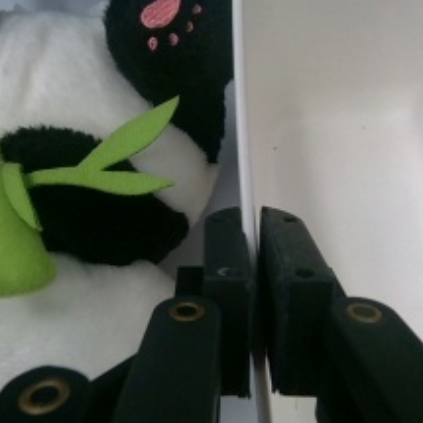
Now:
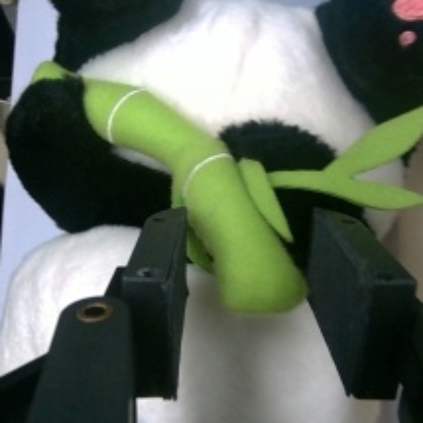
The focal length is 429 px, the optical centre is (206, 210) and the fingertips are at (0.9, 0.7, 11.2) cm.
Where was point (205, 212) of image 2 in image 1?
out of view
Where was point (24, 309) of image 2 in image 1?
out of view
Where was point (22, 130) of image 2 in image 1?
out of view
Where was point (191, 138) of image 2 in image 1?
out of view
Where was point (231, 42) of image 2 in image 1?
[16, 56]
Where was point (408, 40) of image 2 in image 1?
[153, 45]
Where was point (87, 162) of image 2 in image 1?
out of view
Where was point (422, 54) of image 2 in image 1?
[164, 56]
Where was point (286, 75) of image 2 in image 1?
[68, 83]
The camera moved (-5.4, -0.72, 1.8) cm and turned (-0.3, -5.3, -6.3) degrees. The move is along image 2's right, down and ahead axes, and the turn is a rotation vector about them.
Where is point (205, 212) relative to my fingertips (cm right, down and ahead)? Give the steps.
In image 1: out of view, so can't triangulate
Depth by eye: about 9.5 cm
Right of the camera = (x - centre x) * depth / focal length = (205 - 206) * 9.5 / 429 = 0.0 cm
Down from the camera = (y - centre y) * depth / focal length = (212 - 210) * 9.5 / 429 = 0.0 cm
From the fingertips = (right, down, depth) - fingertips = (0.0, 0.0, 9.5) - (0.9, 0.7, 11.2) = (-0.9, -0.7, -1.7) cm
Between the fingers? maybe
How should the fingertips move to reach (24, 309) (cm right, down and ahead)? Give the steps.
In image 1: out of view, so can't triangulate
Depth by eye: about 13.3 cm
Right of the camera = (x - centre x) * depth / focal length = (24 - 206) * 13.3 / 429 = -5.6 cm
Down from the camera = (y - centre y) * depth / focal length = (309 - 210) * 13.3 / 429 = 3.1 cm
From the fingertips = (right, down, depth) - fingertips = (-5.6, 3.1, 13.3) - (0.9, 0.7, 11.2) = (-6.5, 2.4, 2.1) cm
Between the fingers? no
